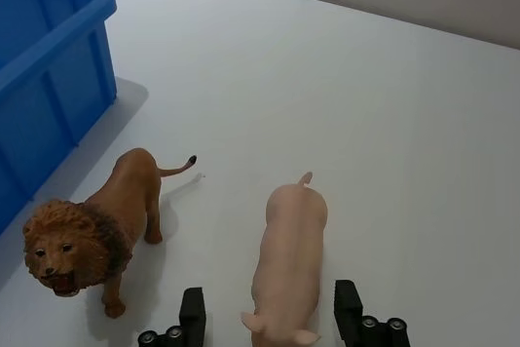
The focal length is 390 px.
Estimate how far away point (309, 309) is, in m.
0.165
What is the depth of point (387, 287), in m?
0.207
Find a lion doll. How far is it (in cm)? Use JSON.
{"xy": [95, 231], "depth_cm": 13.8}
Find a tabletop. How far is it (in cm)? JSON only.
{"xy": [416, 142], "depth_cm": 28.6}
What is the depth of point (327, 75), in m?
0.331
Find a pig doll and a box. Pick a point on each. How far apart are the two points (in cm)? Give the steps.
Pig doll: pixel (289, 245), depth: about 17.1 cm
Box: pixel (37, 95), depth: about 19.6 cm
Offset across the image: about 14.8 cm
Depth offset = 19.6 - 17.1 = 2.5 cm
Distance = sqrt(offset across the image^2 + depth offset^2) = sqrt(14.8^2 + 2.5^2) = 15.0 cm
